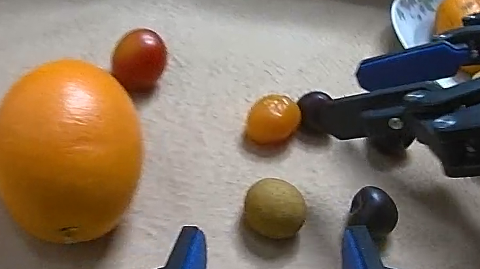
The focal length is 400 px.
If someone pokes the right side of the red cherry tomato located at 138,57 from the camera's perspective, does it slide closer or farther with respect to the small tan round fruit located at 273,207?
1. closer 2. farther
2
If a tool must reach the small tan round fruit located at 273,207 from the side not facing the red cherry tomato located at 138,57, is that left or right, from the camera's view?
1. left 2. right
2
